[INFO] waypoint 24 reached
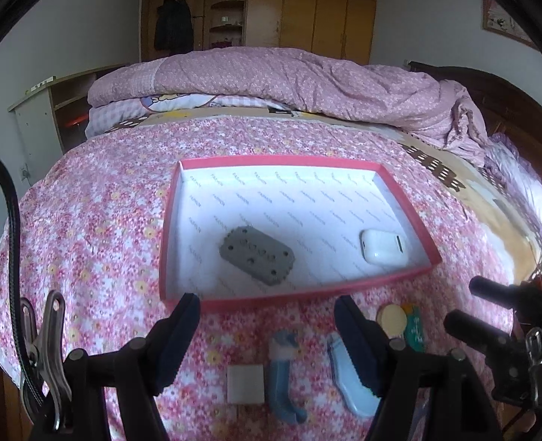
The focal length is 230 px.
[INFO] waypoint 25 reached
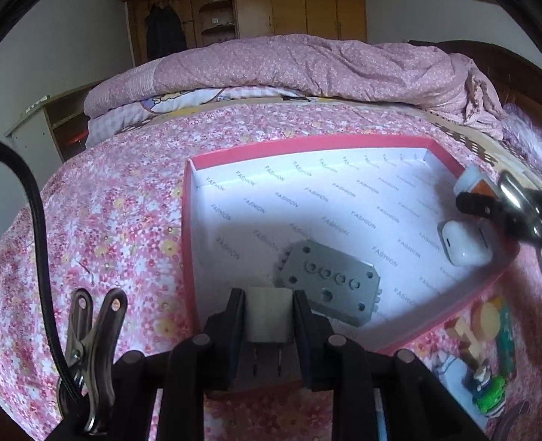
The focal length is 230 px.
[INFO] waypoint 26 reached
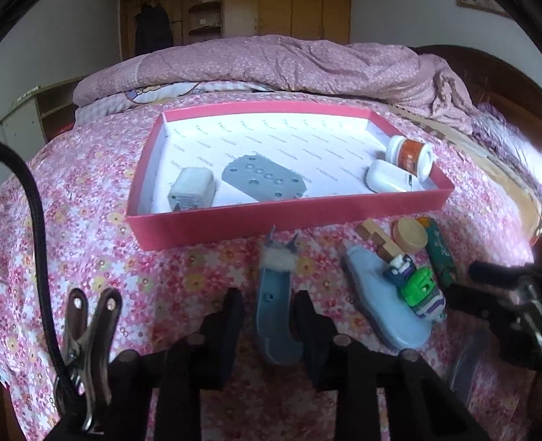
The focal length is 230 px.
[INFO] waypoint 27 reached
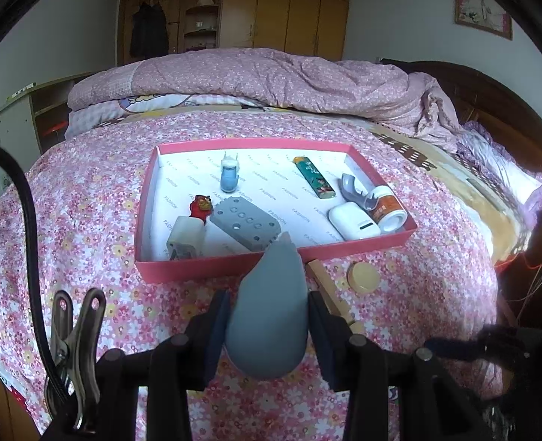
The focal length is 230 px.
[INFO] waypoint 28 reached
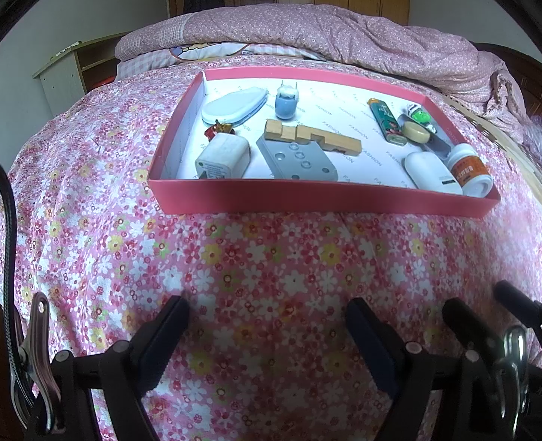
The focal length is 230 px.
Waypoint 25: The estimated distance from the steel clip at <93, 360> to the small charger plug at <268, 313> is 8 cm.
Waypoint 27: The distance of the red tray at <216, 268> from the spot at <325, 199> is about 16 cm.
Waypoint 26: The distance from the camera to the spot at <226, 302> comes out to 10 cm.
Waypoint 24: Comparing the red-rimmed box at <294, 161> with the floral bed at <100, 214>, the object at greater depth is the red-rimmed box.
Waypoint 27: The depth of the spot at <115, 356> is 6 cm.
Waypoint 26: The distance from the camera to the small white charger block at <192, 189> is 14 cm.
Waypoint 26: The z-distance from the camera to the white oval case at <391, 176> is 18 cm.
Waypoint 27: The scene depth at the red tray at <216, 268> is 17 cm.
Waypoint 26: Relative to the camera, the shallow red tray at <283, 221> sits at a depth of 15 cm.
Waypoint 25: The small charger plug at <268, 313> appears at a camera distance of 11 cm.
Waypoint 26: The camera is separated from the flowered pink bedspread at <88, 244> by 13 cm.
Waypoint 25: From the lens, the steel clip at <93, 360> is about 4 cm away.
